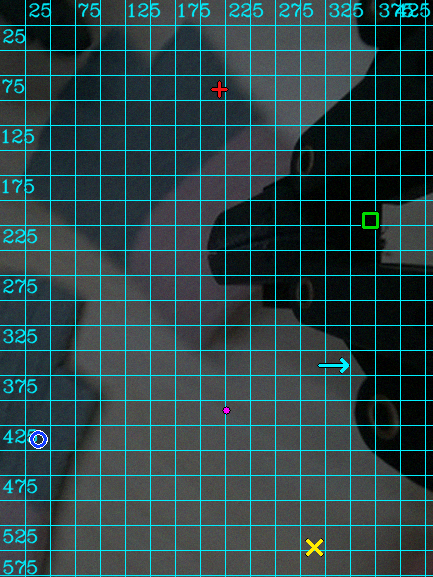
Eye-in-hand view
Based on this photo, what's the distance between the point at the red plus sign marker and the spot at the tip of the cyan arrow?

Approximately 125 mm

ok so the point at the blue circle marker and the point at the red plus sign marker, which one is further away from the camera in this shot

The point at the blue circle marker

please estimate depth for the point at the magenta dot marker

Approximately 161 mm

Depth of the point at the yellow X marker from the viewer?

Approximately 143 mm

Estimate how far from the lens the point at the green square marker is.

Approximately 78 mm

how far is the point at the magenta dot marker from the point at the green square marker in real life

Approximately 108 mm

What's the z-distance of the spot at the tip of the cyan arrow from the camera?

Approximately 141 mm

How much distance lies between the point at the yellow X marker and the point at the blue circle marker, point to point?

Approximately 143 mm

